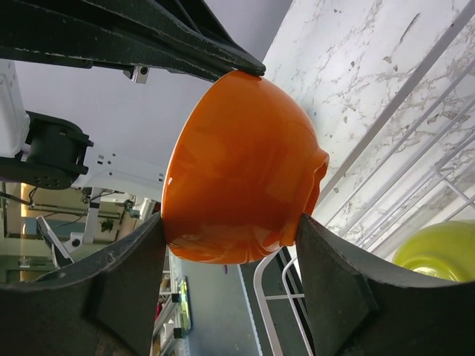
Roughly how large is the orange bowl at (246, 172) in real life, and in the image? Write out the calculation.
Physical size ≈ 9.2 cm
Opposite edges: (218, 262), (273, 85)
Size in the image = √((273 - 218)² + (262 - 85)²) = 185 px
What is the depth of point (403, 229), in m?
0.317
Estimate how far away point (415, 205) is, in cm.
31.0
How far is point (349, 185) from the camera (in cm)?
39.6
